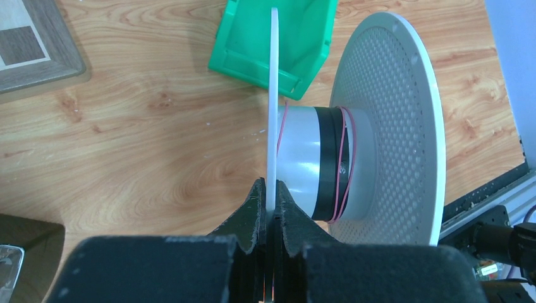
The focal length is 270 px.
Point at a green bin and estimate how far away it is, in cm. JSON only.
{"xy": [300, 16], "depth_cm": 39.0}
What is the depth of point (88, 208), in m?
0.276
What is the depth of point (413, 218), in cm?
11.5
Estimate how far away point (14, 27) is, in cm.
24.4
